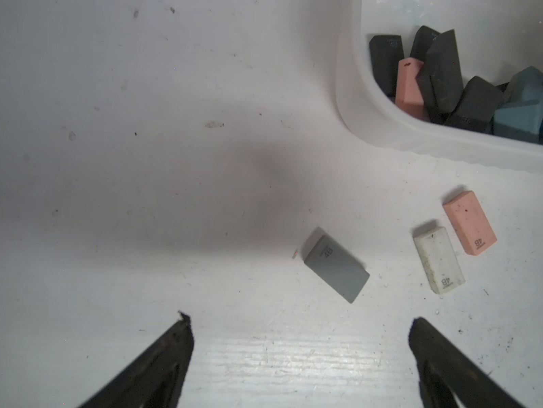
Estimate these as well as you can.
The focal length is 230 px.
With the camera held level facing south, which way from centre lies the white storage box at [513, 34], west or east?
west

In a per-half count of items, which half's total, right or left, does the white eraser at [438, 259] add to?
right

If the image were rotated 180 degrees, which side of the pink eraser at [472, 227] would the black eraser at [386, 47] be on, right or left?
right

